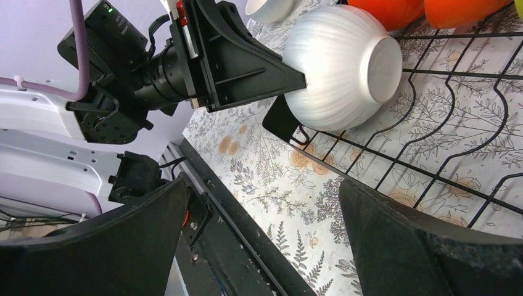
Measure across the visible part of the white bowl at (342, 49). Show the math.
Real span ≈ 9.1 cm
Edges: (297, 70), (401, 64)
Span in the image = √((401 − 297)² + (70 − 64)²) = 104 px
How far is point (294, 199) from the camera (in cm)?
33.4
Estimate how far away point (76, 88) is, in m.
0.308
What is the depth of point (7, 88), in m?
0.295
